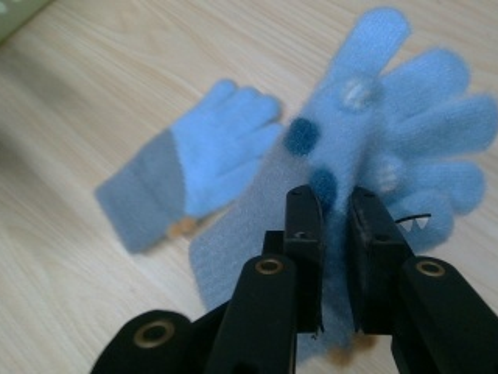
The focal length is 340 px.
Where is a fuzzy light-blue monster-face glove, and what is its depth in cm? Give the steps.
Position in the image: (193, 167)
Edges: (119, 232), (274, 98)
Size in the image = √((274 − 119)² + (232 − 98)²) = 205 px
True size ≈ 13.5 cm
Distance = focal length × true size / size in the image = 340 × 13.5 / 205 = 22.4 cm
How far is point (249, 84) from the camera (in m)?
0.254
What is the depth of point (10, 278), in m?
0.227
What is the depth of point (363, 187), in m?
0.099
